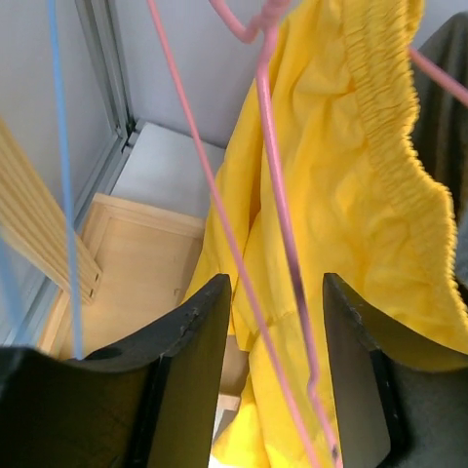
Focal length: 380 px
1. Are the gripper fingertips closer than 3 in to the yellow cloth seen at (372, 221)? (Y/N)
N
